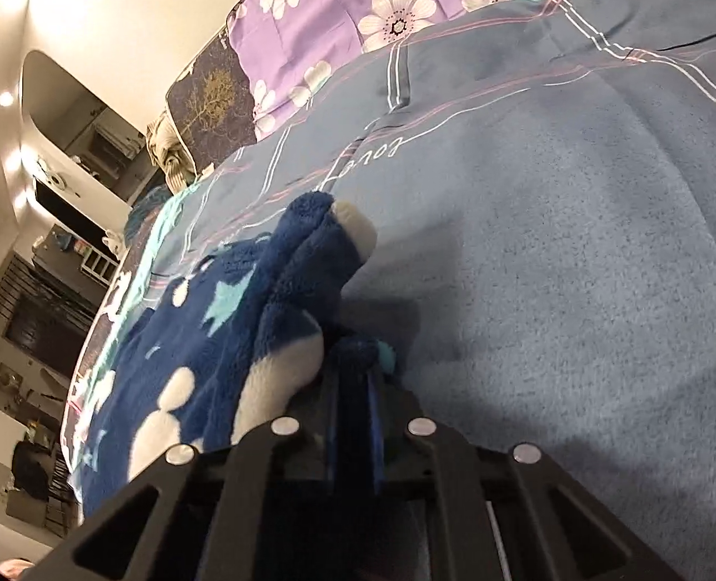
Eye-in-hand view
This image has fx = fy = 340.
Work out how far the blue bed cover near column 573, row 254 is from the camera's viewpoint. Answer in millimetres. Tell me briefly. Close to 100mm.
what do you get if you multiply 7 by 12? 7 times 12 is 84.
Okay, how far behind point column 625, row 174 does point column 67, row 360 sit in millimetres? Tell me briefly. Depth difference is 3118mm.
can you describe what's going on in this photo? a dark gripper is reaching over a bed, right up against a bunched navy fleece fabric with white spots and pale teal stars. the bed has a blue-grey sheet with thin lines on it, and there's a purple floral fabric at the far side. the view is tilted, with a lit room and an archway in the background on the left.
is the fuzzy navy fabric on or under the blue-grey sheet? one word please on
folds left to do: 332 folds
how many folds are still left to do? there are 332 folds left to do.
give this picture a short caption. a gripper up close to a fuzzy navy star-patterned fabric on a bed.
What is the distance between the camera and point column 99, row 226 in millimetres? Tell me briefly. The depth is 2696mm.
